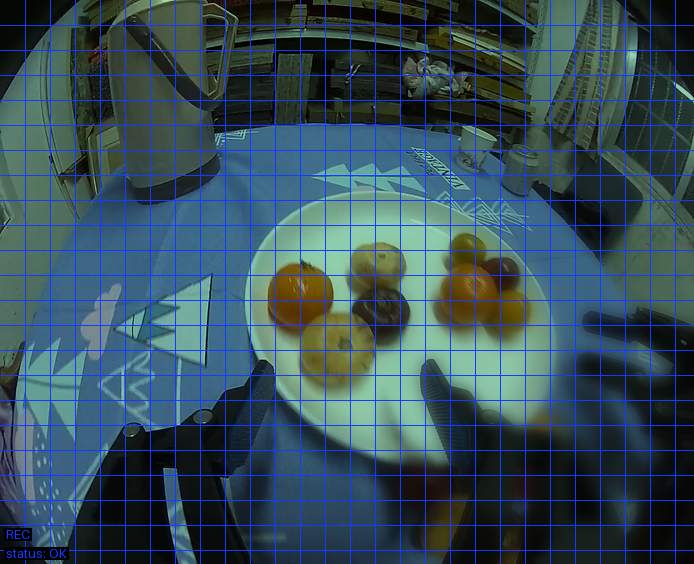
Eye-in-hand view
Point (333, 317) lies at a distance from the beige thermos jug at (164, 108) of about 33.3 cm.
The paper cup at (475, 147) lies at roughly 40.2 cm from the camera.
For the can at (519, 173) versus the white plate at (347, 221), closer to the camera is the white plate.
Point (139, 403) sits 14.2 cm from the camera.
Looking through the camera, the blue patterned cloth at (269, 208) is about 29.5 cm away.
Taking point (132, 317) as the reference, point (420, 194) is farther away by 16.7 cm.
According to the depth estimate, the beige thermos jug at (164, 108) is 21.0 cm from the camera.
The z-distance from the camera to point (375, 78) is 97.7 cm.
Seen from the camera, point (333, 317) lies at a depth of 15.8 cm.
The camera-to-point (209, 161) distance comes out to 32.6 cm.
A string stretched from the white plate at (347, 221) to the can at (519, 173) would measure 37.5 cm.
